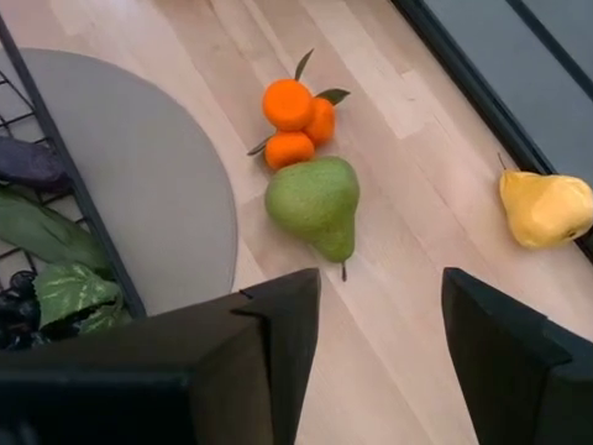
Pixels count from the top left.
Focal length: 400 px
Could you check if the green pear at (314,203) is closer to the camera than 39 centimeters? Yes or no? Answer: yes
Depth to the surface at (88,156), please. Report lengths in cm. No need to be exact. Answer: 38 centimeters
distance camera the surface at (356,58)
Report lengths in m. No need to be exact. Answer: 0.44 meters
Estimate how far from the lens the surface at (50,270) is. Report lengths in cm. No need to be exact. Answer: 30 centimeters
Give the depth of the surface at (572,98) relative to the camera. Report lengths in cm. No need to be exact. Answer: 140 centimeters
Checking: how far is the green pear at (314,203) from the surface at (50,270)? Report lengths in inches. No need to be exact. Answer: 8 inches
